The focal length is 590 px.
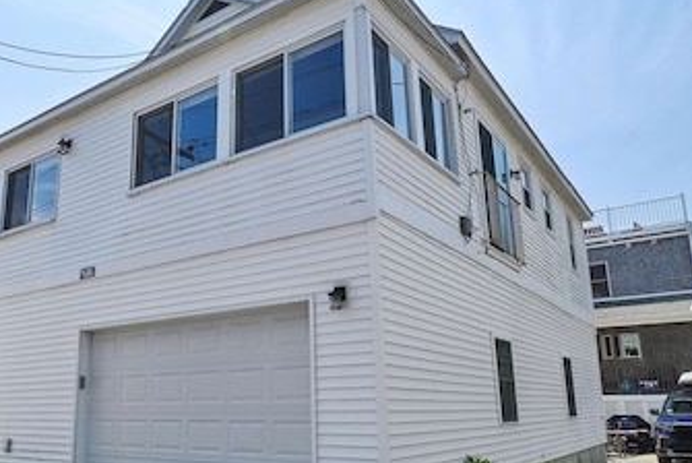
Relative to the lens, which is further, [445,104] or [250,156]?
[445,104]

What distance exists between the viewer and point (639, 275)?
25.6 meters

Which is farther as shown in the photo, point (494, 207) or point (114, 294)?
point (494, 207)

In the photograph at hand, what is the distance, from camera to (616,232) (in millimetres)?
26899

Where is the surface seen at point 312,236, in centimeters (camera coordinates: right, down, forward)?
(-40, 7, 659)

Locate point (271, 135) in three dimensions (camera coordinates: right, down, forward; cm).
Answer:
(-96, -119, 737)

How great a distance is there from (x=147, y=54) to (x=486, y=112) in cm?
588

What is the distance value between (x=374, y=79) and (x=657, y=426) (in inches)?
479

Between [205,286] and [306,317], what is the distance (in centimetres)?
147

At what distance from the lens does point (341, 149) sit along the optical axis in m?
6.65

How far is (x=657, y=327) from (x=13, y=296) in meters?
23.0

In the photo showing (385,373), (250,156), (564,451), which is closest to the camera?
(385,373)

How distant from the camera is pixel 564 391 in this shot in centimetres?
1255

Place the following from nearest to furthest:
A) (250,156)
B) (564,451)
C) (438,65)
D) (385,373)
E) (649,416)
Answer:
1. (385,373)
2. (250,156)
3. (438,65)
4. (564,451)
5. (649,416)

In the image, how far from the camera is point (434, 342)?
7.14m

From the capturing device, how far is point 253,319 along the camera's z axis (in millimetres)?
7007

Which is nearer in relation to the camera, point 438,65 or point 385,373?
point 385,373

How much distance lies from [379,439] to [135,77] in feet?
20.9

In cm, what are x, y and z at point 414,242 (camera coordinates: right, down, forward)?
(75, 15, 706)

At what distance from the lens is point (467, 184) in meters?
9.29

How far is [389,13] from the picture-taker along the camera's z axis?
302 inches

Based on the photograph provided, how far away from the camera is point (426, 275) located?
23.8 ft

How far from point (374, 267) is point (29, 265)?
643 centimetres
